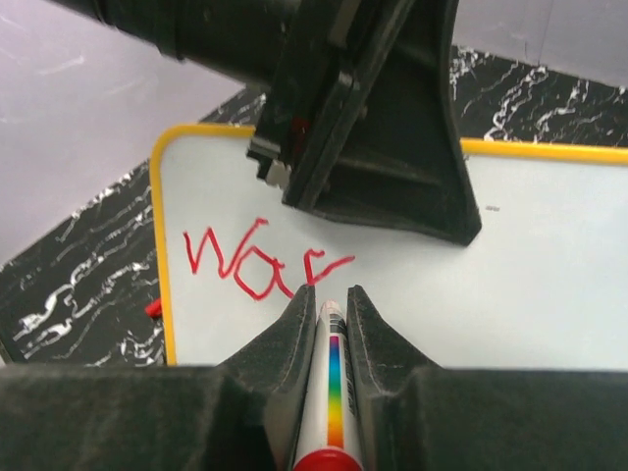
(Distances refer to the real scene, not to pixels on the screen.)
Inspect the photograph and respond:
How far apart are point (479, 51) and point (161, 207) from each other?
0.581m

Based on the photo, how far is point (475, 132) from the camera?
1.720ft

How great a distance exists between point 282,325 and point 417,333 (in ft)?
0.370

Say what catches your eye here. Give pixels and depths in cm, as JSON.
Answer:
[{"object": "white marker", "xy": [334, 372], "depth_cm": 9.6}]

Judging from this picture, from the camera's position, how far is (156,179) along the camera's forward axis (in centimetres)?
23.1

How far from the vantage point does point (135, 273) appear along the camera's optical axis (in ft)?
1.638

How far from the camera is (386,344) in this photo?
0.092 metres

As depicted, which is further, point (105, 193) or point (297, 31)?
point (105, 193)

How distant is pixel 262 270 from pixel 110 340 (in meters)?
0.304

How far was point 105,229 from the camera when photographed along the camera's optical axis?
559mm

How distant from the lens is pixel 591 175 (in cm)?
16.1

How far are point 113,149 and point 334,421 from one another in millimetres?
649

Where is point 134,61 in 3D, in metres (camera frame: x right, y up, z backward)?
(-0.249, 0.243, -0.606)

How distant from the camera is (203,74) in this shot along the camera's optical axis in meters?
0.681

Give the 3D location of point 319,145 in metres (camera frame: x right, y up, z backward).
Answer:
(0.002, 0.028, -0.134)

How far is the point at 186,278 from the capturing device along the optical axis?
0.797ft

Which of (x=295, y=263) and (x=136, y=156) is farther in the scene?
(x=136, y=156)

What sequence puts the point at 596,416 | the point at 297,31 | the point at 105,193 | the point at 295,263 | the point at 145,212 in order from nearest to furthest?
1. the point at 596,416
2. the point at 297,31
3. the point at 295,263
4. the point at 145,212
5. the point at 105,193
